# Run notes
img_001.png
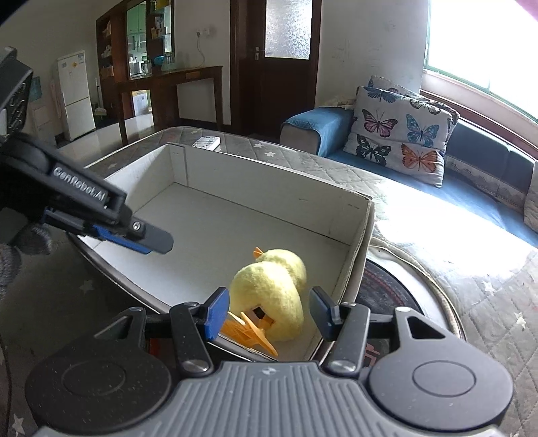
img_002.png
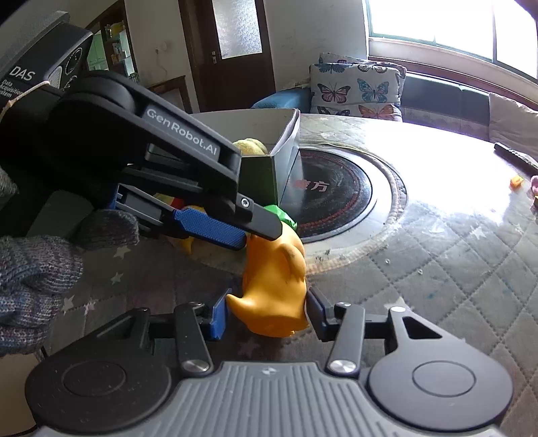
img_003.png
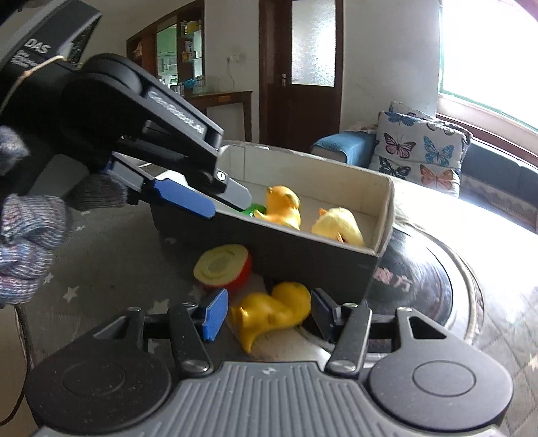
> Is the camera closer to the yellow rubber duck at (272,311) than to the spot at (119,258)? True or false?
true
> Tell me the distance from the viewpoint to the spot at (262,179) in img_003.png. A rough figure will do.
around 41 cm
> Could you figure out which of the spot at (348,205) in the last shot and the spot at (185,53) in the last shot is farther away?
the spot at (185,53) in the last shot
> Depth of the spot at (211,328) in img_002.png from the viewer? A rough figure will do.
around 9 cm
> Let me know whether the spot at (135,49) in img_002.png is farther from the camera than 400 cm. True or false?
false
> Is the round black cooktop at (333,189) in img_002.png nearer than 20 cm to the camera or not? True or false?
false
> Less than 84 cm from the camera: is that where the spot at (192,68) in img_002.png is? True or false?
false
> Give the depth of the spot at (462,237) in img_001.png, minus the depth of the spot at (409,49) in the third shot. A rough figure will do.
-95 cm
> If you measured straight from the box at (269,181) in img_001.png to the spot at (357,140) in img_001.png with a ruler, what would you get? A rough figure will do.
around 126 cm
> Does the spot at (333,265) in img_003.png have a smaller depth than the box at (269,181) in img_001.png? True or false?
true
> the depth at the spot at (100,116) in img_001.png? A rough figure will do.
around 315 cm
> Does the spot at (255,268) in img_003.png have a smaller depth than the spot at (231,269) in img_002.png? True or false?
false
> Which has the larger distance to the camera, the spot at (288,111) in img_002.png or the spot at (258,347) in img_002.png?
the spot at (288,111) in img_002.png
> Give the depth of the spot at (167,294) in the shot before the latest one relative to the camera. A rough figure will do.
around 21 cm
